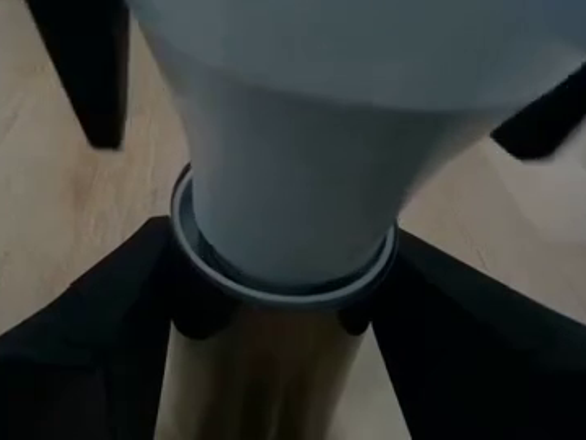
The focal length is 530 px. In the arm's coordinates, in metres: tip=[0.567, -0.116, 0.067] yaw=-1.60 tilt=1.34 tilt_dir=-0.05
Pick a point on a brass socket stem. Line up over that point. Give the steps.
Brass socket stem: at (264, 383)
Spot straight below the gripper: (239, 408)
Gap right in the picture ≈ -0.001 m
Gap up in the picture ≈ -0.027 m (measured parallel to the ground, though from here the point appears above the landing spot)
Picture right, in the arm's axes = (cos(yaw), sin(yaw)) = (cos(-1.60), sin(-1.60)) = (-0.029, -1.000)
Picture up, in the arm's axes = (-sin(yaw), cos(yaw)) = (1.000, -0.029)
Move = gap right × picture right + gap up × picture up = -0.001 × (-0.029, -1.000) + (-0.027) × (1.000, -0.029) = (-0.027, 0.002) m
Goal = tip + move = (0.567, -0.116) + (-0.027, 0.002) = (0.540, -0.114) m
Length of the move = √((-0.027)² + 0.002²) = 0.027 m
Lined up before moving (within 0.02 m)? 0.027 ≥ 0.02, so no
